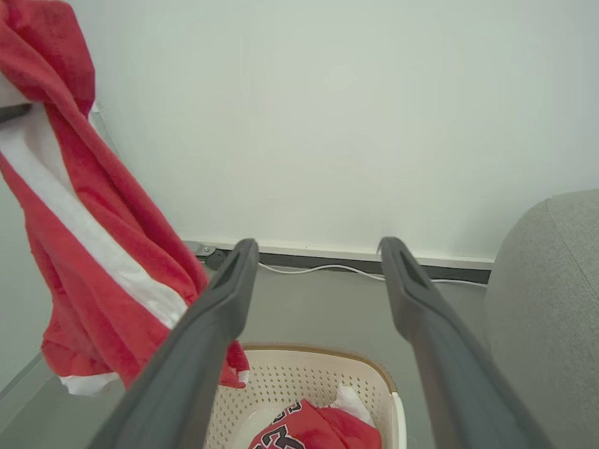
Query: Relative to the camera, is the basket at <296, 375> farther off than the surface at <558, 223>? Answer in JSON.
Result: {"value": true}
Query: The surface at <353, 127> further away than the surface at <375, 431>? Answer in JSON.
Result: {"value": true}
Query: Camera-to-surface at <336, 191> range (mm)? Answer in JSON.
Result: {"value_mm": 664}
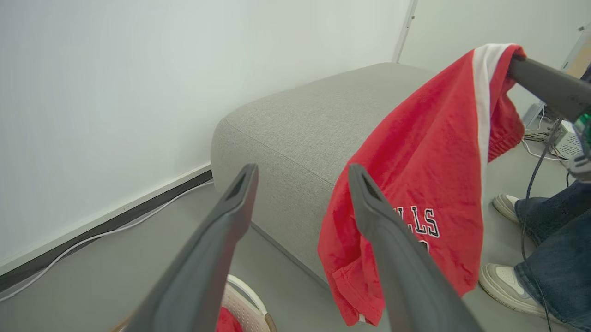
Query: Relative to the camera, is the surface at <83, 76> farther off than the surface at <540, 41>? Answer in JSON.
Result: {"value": false}
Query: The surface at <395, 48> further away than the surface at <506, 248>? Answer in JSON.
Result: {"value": true}
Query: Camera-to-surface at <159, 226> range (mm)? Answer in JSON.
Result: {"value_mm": 594}
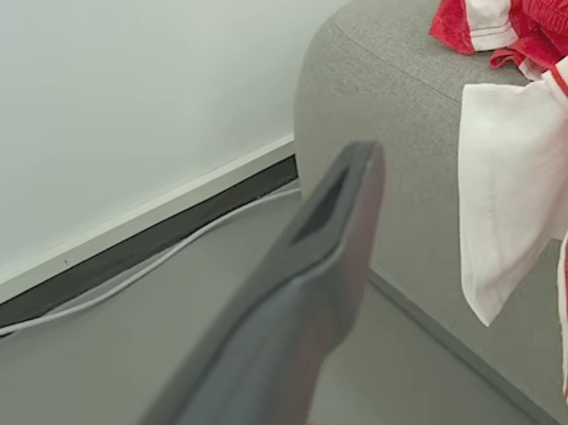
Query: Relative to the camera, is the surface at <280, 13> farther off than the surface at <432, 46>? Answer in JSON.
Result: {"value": true}
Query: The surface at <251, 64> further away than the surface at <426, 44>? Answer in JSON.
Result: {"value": true}
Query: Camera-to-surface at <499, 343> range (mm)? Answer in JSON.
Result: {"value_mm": 475}
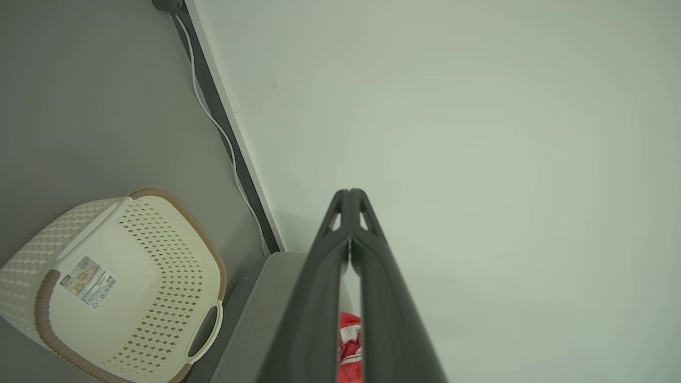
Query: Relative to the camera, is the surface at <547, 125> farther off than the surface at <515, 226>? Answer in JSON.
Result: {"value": false}
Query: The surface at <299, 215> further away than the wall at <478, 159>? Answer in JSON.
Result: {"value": true}
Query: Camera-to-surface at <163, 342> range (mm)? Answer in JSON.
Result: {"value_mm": 424}
